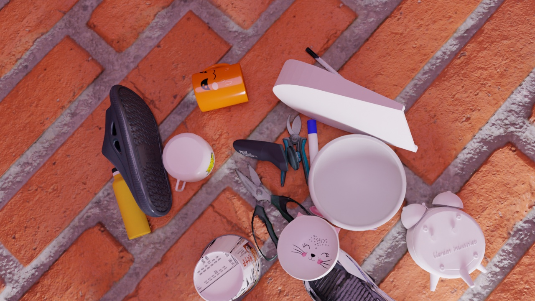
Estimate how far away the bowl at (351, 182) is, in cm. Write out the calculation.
Edges: (308, 182), (406, 182)
Actual size ≈ 18.5 cm
Apparent size = 406 - 308 = 98 px
Focal length ≈ 380 px
Distance from the camera = focal length · actual size / apparent size = 380 · 18.5 / 98 = 71.7 cm
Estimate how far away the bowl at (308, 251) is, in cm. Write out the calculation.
Edges: (308, 215), (308, 281)
Actual size ≈ 12.0 cm
Apparent size = 281 - 215 = 66 px
Distance from the camera = focal length · actual size / apparent size = 380 · 12.0 / 66 = 69.1 cm
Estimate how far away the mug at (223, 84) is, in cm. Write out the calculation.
Edges: (193, 92), (243, 79)
Actual size ≈ 10.4 cm
Apparent size = √((243 - 193)² + (92 - 79)²) = 52 px
Distance from the camera = focal length · actual size / apparent size = 380 · 10.4 / 52 = 76.0 cm
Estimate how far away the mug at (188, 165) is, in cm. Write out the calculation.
Edges: (178, 134), (200, 180)
Actual size ≈ 10.1 cm
Apparent size = √((200 - 178)² + (180 - 134)²) = 51 px
Distance from the camera = focal length · actual size / apparent size = 380 · 10.1 / 51 = 75.3 cm
